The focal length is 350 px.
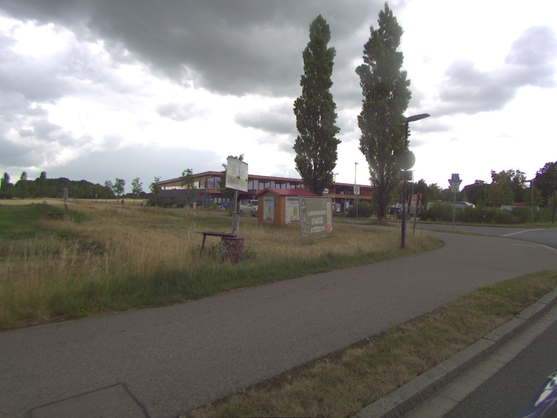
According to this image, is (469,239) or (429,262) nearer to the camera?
(429,262)

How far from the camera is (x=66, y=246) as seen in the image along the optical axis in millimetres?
13539

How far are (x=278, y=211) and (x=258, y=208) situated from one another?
7.21 ft

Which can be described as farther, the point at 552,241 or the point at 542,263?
the point at 552,241

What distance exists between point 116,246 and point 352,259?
8.82 metres

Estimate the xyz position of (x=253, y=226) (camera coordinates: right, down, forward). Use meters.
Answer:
(-1.59, 1.06, 22.13)

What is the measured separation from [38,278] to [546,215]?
4195 centimetres

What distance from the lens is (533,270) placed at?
25.4 ft

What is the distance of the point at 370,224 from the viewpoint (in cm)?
2205

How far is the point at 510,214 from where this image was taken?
3052 cm

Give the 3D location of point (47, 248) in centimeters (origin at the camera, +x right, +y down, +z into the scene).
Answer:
(-834, 136, 1256)

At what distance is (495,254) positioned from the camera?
1037cm

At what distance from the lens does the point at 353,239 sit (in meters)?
14.5

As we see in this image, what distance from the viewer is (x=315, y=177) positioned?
97.0ft

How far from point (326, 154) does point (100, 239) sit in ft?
66.0

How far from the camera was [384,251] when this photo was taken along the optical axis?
994 centimetres

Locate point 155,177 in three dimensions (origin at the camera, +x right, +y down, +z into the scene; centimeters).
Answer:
(-2265, -555, 6365)

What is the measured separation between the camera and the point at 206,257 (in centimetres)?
721

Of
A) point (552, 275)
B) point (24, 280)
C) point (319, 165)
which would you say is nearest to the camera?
point (552, 275)

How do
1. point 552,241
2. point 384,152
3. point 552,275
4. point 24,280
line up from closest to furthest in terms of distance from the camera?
point 552,275, point 24,280, point 552,241, point 384,152

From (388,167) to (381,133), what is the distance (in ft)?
7.70

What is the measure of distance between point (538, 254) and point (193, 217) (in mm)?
25691

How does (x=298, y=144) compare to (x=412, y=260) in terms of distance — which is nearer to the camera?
(x=412, y=260)
